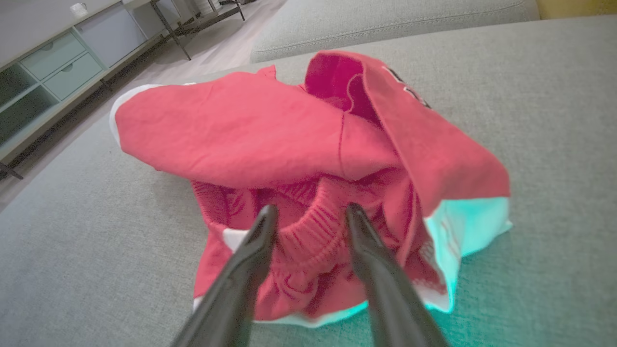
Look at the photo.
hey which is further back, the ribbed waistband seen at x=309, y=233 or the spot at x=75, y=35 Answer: The spot at x=75, y=35
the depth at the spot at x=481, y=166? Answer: 9.1 cm
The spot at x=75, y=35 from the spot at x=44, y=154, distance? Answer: 85.5 cm
